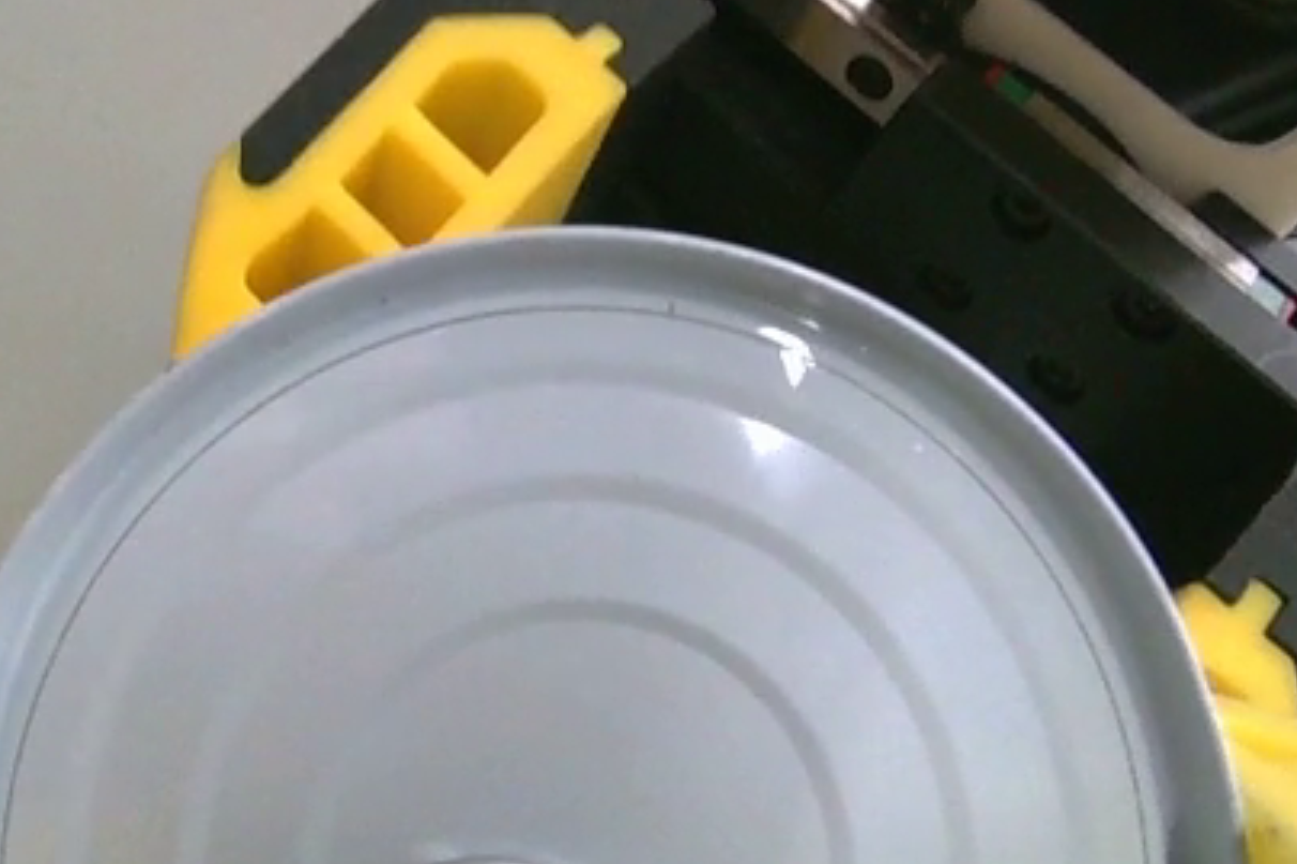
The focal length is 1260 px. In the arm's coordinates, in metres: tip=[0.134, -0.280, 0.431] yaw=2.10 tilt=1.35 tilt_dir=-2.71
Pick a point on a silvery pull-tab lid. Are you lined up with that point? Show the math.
Silvery pull-tab lid: at (573, 647)
Going straight down, the gripper lands at: (584, 755)
Offset right in the image ≈ -0.012 m
Offset up in the image ≈ -0.010 m (as if seen from straight overhead; perspective puts the point's pixel above the landing spot)
Image right, in the arm's axes = (cos(yaw), sin(yaw)) = (cos(2.10), sin(2.10)) = (-0.505, 0.863)
Image up, in the arm's axes = (-sin(yaw), cos(yaw)) = (-0.863, -0.505)
Move = offset right · image right + offset up · image up = -0.012 · (-0.505, 0.863) + (-0.010) · (-0.863, -0.505) = (0.015, -0.005) m
Target = tip + move = (0.134, -0.280) + (0.015, -0.005) = (0.149, -0.285) m
Distance to move = √(0.015² + (-0.005)²) = 0.016 m
Lined up (within 0.02 m)? 0.016 < 0.02, so yes
